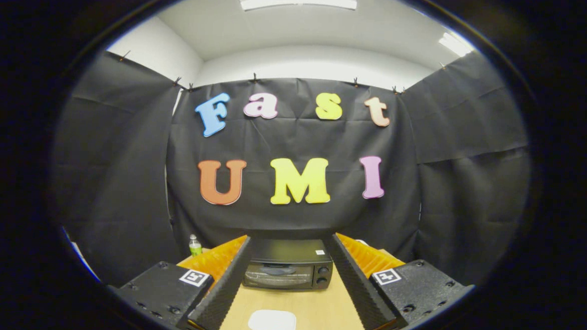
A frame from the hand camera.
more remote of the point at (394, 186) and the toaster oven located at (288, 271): The point at (394, 186)
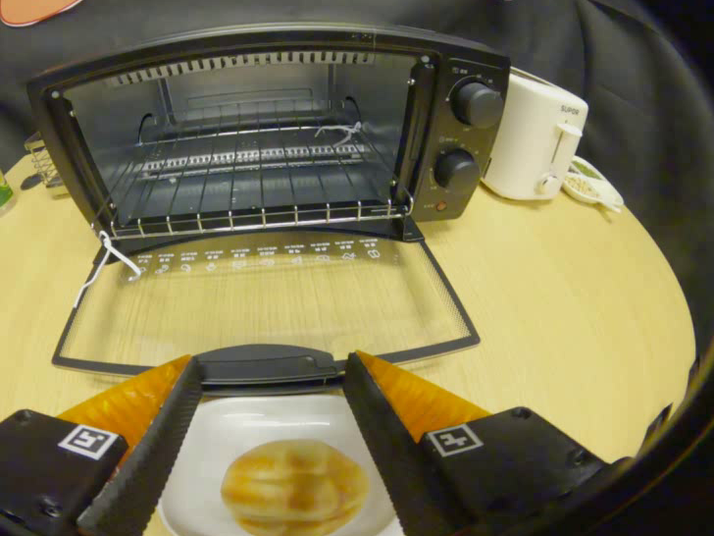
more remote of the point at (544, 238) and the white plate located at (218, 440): The point at (544, 238)
